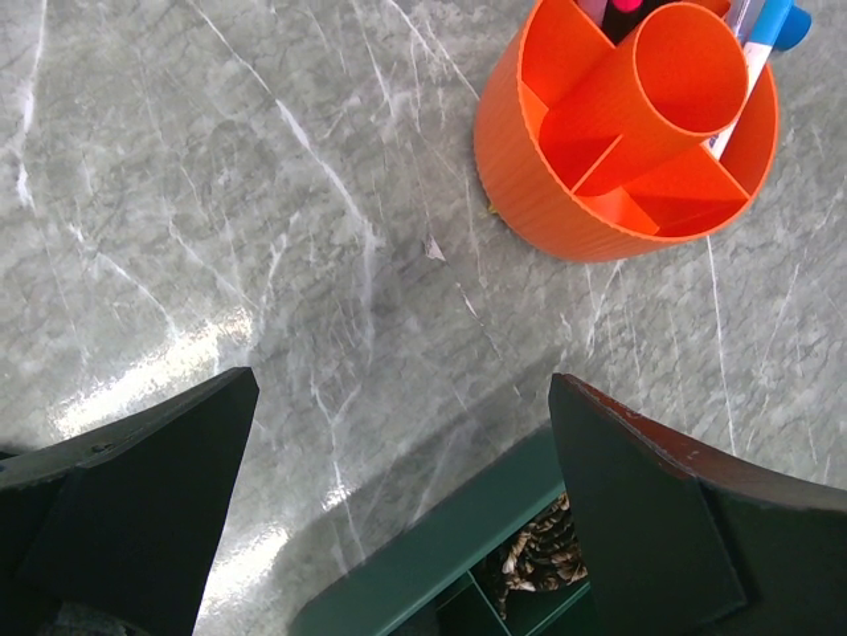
1. Am I, at my fingertips, closer than 0.69 meters to the blue cap located at [798, 23]?
Yes
